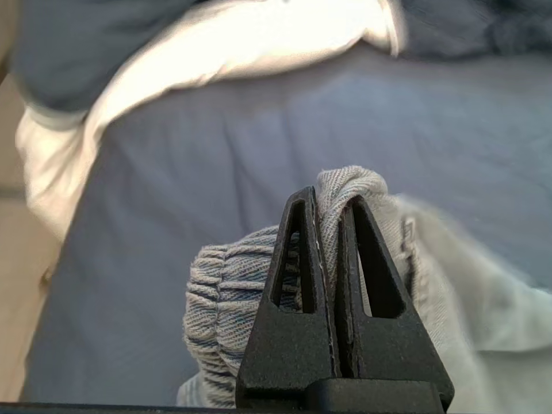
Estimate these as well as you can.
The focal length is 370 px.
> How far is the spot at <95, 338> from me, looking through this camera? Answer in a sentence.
The camera is separated from the spot at <95, 338> by 0.337m.
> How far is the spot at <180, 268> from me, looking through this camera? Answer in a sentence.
The camera is separated from the spot at <180, 268> by 0.383m.
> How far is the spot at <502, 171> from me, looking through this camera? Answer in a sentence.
The camera is separated from the spot at <502, 171> by 0.547m.
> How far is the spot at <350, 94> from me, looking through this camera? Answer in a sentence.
The camera is separated from the spot at <350, 94> by 0.626m.
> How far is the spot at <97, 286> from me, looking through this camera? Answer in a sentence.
The camera is separated from the spot at <97, 286> by 0.372m.
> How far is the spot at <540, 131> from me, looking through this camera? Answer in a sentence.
The camera is separated from the spot at <540, 131> by 0.625m.
